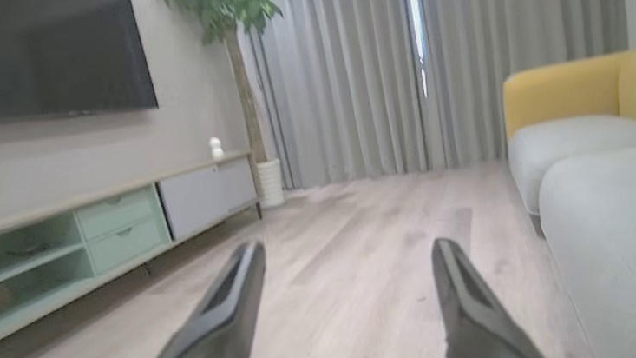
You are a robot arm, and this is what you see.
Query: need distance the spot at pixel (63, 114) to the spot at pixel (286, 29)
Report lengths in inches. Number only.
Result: 88.1
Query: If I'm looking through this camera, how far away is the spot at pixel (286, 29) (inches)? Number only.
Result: 152.3
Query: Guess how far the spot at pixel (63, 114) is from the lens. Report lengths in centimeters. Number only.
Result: 209.7
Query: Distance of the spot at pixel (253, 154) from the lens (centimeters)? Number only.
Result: 310.6
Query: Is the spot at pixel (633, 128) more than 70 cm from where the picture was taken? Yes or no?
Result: Yes
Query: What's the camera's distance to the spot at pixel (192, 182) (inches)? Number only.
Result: 94.5
